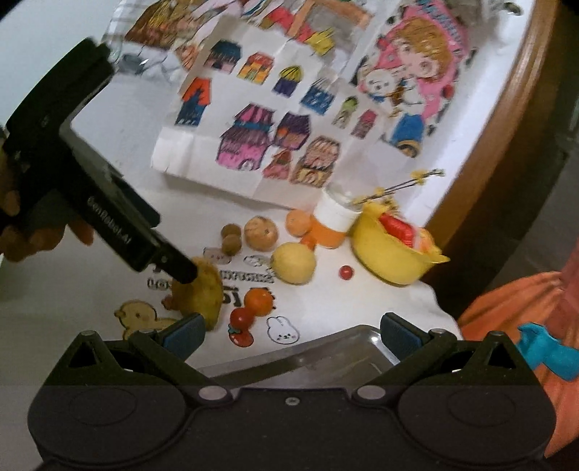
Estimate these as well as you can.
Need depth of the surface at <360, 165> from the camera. 0.515 m
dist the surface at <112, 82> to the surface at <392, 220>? 0.555 m
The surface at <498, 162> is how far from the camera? 0.455 m
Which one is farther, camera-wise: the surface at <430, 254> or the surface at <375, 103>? The surface at <430, 254>
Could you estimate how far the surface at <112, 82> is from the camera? 0.264 m
